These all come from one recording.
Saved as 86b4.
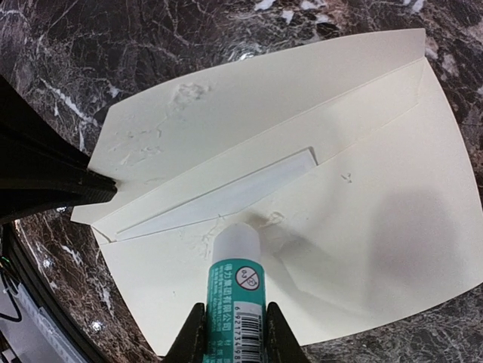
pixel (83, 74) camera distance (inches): 5.9
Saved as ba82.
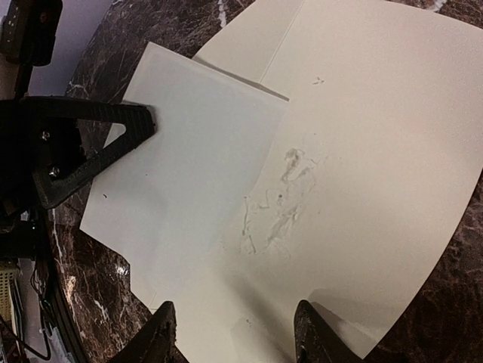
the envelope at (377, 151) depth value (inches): 3.5
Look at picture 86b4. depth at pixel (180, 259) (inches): 5.4
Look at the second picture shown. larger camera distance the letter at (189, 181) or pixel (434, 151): letter at (189, 181)
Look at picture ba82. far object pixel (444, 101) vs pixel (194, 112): pixel (194, 112)
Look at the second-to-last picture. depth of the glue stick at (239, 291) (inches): 3.3
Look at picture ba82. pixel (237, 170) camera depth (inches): 4.9
